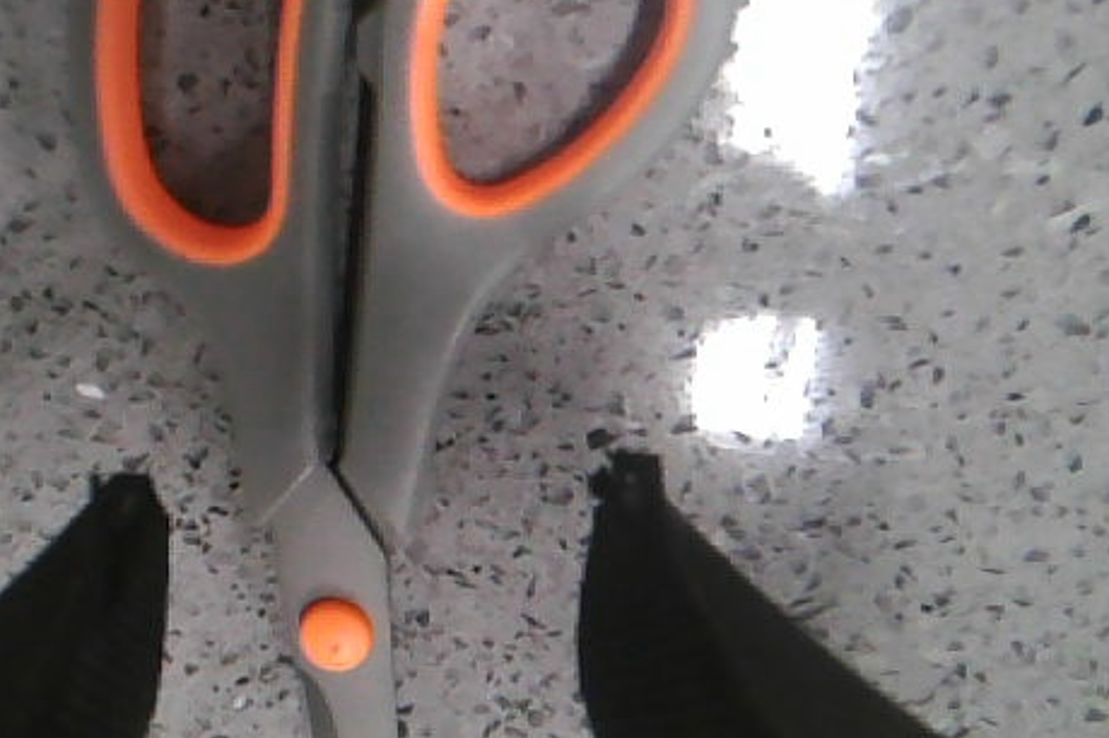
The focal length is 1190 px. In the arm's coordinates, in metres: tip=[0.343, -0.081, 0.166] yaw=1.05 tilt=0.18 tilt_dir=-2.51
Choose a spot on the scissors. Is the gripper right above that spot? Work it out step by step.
Scissors: pixel (333, 425)
Spot straight below the gripper: (424, 391)
Offset right in the picture: about -0.012 m
Offset up in the picture: about -0.006 m
Picture right, in the arm's axes = (cos(yaw), sin(yaw)) = (cos(1.05), sin(1.05)) = (0.498, 0.867)
Picture up, in the arm's axes = (-sin(yaw), cos(yaw)) = (-0.867, 0.498)
Move = offset right * picture right + offset up * picture up = -0.012 * (0.498, 0.867) + (-0.006) * (-0.867, 0.498) = (-0.001, -0.013) m
Target = tip + move = (0.343, -0.081) + (-0.001, -0.013) = (0.342, -0.094) m
Length of the move = sqrt((-0.001)^2 + (-0.013)^2) = 0.013 m
Lined up (within 0.02 m)? 0.013 < 0.02, so yes
